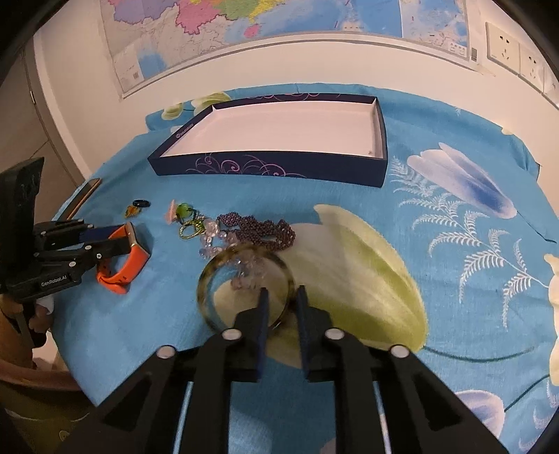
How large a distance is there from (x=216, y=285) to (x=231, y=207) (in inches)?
3.11

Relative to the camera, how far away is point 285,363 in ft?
0.345

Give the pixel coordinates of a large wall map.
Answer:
[244,31]

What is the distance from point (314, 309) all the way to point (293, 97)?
0.333 m

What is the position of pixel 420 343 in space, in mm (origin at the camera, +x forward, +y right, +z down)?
(96, 81, 59)

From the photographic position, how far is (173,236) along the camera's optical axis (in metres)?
0.181

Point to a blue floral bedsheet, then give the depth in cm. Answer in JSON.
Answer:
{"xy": [454, 195], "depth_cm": 16.1}

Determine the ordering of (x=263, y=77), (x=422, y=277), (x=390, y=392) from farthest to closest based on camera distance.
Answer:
1. (x=263, y=77)
2. (x=422, y=277)
3. (x=390, y=392)

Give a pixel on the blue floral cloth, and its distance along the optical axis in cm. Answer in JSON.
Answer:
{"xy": [349, 209], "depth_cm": 16.9}

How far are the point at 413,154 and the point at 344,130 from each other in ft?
0.327

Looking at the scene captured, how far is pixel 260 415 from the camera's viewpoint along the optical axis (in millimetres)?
87

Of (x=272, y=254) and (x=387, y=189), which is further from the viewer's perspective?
(x=387, y=189)

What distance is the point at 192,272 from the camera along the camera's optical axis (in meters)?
0.153

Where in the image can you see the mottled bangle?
[206,275]

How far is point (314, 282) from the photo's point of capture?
0.134m

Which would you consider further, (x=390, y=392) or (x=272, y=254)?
(x=272, y=254)

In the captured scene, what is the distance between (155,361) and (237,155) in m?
0.193

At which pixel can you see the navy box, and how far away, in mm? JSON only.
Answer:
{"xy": [279, 167], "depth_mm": 200}

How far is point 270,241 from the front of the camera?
15.9 centimetres

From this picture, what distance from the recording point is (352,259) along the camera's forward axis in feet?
0.458

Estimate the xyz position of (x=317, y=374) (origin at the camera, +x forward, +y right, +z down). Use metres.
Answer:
(0.067, 0.013, 0.048)

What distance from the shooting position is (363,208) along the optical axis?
6.57 inches
